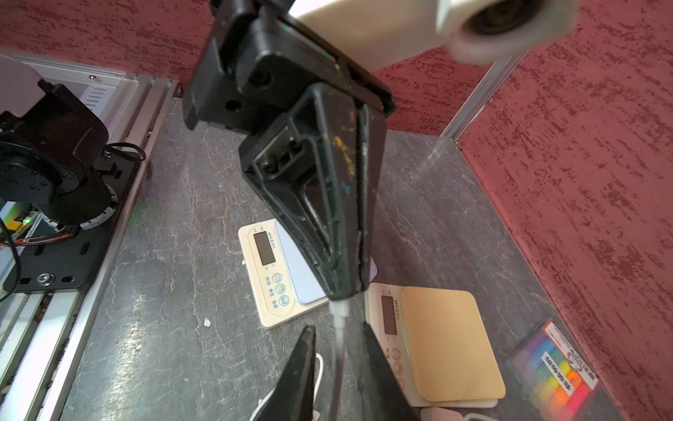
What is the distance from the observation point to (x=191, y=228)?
1.114ft

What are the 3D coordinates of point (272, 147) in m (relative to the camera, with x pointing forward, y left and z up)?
(0.109, 0.028, 0.025)

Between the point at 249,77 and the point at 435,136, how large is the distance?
2.267ft

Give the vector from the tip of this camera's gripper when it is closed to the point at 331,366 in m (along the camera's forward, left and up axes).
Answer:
(0.201, 0.002, -0.136)

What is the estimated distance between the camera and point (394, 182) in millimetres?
510

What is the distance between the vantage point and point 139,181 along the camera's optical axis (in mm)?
355

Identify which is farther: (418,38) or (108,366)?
(108,366)

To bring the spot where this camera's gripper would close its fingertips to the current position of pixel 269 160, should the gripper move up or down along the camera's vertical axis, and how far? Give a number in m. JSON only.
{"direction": "up", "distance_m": 0.071}

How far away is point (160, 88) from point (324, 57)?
0.538 meters

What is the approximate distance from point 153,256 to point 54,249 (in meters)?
0.094

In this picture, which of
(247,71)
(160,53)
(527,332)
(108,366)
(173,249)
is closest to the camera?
(247,71)

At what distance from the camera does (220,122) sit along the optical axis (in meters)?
0.104

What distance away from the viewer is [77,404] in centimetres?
21.9

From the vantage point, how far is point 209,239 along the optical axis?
339 mm

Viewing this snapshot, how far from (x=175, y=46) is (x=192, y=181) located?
0.267 m

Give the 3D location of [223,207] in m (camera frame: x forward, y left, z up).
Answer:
(0.372, 0.172, -0.001)

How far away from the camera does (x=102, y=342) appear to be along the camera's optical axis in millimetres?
247

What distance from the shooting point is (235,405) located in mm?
249

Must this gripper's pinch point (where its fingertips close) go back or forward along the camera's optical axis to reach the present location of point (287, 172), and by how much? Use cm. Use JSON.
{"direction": "forward", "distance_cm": 2.1}

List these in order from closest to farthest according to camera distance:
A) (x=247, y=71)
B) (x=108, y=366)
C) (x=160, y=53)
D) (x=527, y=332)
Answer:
1. (x=247, y=71)
2. (x=108, y=366)
3. (x=527, y=332)
4. (x=160, y=53)

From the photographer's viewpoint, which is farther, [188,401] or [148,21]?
[148,21]

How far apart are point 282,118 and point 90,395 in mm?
317

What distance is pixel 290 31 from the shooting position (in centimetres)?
8.4

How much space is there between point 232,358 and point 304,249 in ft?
0.782

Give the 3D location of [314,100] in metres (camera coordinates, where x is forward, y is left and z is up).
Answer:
(0.087, 0.006, 0.037)

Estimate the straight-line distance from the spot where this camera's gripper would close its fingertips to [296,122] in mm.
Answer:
84
